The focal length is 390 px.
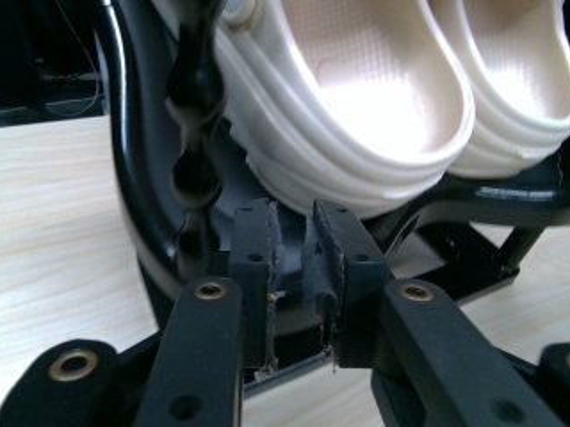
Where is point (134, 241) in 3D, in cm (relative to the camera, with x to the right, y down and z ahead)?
(-6.0, 1.1, 15.1)

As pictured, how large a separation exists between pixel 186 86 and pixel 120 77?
0.09 m

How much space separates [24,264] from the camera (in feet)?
0.86

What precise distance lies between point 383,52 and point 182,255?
126 millimetres

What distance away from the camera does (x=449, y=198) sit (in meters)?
0.20

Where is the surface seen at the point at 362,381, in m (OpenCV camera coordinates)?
(0.046, 0.101, 0.235)

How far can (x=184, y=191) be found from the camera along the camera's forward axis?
0.12 m

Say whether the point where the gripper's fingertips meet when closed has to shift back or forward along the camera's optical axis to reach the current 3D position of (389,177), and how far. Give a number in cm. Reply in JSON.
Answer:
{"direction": "forward", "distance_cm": 3.5}

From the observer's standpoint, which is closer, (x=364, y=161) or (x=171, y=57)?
(x=364, y=161)

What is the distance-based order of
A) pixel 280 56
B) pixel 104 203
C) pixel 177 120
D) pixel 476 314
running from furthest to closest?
pixel 104 203 > pixel 476 314 > pixel 280 56 > pixel 177 120

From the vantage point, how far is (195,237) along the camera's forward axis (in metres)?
0.13

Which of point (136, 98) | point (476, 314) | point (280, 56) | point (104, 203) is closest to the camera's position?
point (280, 56)

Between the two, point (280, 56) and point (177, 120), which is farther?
point (280, 56)

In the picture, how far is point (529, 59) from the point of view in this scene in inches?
8.56

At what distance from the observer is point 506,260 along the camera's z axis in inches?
11.99

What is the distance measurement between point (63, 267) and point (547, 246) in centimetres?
40.4

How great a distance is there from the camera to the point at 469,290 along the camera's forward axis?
0.29 meters

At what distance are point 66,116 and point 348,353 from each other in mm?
1797

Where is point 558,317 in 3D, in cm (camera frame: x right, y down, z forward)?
(20.0, 7.7, 29.7)

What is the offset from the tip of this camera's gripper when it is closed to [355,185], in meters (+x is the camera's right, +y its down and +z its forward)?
(0.025, -0.018, 0.037)

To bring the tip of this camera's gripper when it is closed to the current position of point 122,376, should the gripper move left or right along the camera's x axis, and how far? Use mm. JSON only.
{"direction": "left", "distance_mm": 27}

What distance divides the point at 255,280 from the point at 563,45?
223 mm

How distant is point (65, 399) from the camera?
0.163ft

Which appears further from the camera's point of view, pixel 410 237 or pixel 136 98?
pixel 410 237

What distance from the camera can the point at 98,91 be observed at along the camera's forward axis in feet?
5.68

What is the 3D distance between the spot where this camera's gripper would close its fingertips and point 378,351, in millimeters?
43

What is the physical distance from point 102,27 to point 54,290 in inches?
6.77
